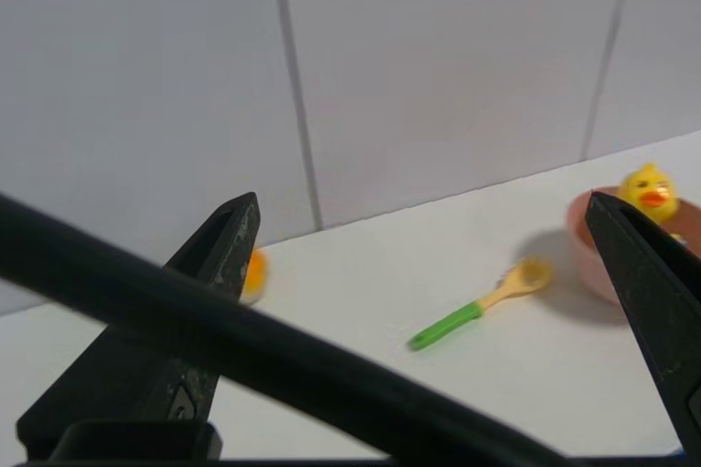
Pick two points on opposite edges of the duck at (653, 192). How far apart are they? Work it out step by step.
Actual size ≈ 5.3 cm
Opposite edges: (629, 175), (677, 210)
Size in pixels = √((677 − 629)² + (210 − 175)²) = 59 px
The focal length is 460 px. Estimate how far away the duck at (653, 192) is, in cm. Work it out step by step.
Distance from the camera = focal length × actual size / size in pixels = 460 × 5.3 / 59 = 41.3 cm
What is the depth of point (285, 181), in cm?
52.4
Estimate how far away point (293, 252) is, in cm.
55.0
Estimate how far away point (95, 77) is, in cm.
39.8
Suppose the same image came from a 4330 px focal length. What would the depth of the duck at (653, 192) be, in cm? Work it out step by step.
Distance from the camera = focal length × actual size / size in pixels = 4330 × 5.3 / 59 = 389.0 cm
